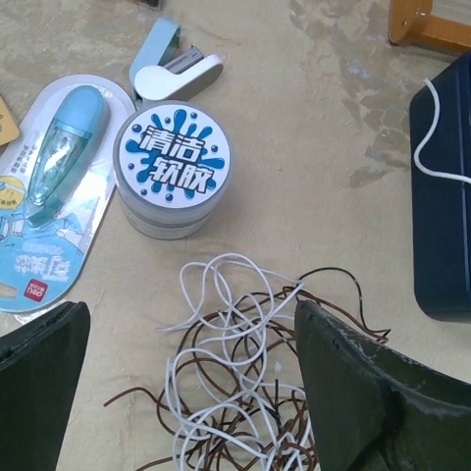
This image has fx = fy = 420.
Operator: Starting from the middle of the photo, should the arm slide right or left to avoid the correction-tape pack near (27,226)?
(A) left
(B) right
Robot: (B) right
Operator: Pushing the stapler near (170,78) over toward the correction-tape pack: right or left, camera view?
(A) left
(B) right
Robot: (A) left
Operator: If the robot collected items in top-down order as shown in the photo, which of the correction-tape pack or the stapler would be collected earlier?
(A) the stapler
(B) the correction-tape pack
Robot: (A) the stapler
